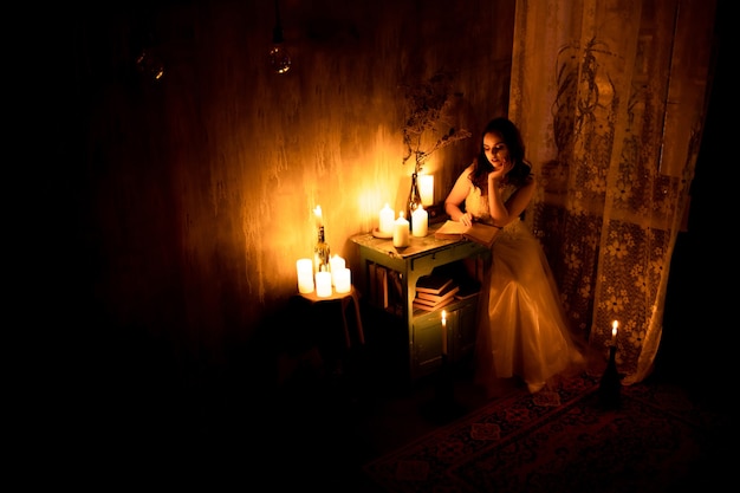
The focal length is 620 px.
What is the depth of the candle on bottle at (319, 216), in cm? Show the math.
Opposite edges: (316, 205), (320, 228)
Real span ~ 12.0 cm
Span in pixels = sqrt((320 - 316)**2 + (228 - 205)**2) = 23 px
Distance = focal length * real span / span in pixels = 620 * 12.0 / 23 = 323.5 cm
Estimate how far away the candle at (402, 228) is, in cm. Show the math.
Opposite edges: (403, 211), (400, 249)
Real span ~ 20.5 cm
Span in pixels = sqrt((403 - 400)**2 + (249 - 211)**2) = 38 px
Distance = focal length * real span / span in pixels = 620 * 20.5 / 38 = 334.5 cm
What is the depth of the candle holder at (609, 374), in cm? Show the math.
Opposite edges: (612, 345), (608, 408)
Real span ~ 33.6 cm
Span in pixels = sqrt((612 - 608)**2 + (408 - 345)**2) = 63 px
Distance = focal length * real span / span in pixels = 620 * 33.6 / 63 = 330.7 cm
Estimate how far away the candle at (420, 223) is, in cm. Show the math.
Opposite edges: (420, 205), (420, 237)
Real span ~ 18.1 cm
Span in pixels = 237 - 205 = 32 px
Distance = focal length * real span / span in pixels = 620 * 18.1 / 32 = 350.7 cm
